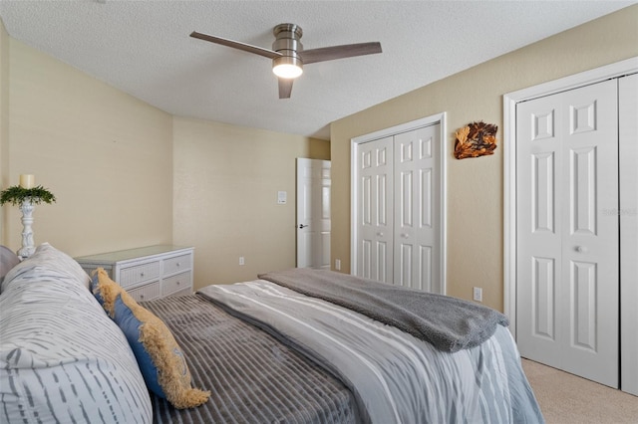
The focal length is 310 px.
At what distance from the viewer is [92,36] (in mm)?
2207

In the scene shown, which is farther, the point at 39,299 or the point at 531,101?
the point at 531,101

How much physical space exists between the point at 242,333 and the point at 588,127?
2.60 metres

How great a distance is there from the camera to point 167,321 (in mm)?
1464

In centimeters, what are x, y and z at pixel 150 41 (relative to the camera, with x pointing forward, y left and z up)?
(228, 125, 127)

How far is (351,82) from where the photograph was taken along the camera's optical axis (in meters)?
3.02

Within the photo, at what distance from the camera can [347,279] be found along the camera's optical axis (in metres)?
2.09

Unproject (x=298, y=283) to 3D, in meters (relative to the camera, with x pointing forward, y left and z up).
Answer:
(2.01, 0.13, -0.47)

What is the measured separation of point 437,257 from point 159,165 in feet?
11.1

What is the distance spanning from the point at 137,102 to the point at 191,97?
2.07 feet

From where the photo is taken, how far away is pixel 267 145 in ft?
15.9

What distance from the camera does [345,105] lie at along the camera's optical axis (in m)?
3.68

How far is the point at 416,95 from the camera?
10.7 feet

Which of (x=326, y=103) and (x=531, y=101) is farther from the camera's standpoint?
(x=326, y=103)

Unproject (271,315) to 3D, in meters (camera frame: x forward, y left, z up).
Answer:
(1.45, 0.22, -0.49)

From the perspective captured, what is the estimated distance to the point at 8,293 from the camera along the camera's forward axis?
855mm

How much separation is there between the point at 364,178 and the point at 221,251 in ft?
7.48

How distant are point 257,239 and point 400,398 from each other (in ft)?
13.0

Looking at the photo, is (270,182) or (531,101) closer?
(531,101)

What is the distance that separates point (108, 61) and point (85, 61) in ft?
0.62

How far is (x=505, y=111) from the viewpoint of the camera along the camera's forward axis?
2537mm

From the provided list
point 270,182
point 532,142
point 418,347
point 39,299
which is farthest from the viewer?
point 270,182

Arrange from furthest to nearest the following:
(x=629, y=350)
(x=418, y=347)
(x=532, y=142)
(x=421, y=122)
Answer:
(x=421, y=122) → (x=532, y=142) → (x=629, y=350) → (x=418, y=347)
